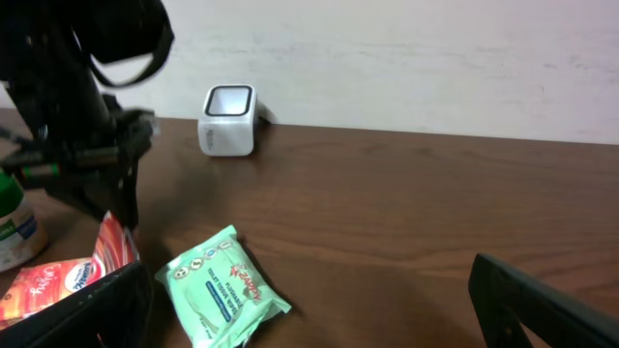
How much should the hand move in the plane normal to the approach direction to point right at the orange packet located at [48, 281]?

left: 22.6 cm, down: 12.8 cm

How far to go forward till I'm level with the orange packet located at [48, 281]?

13.4 cm

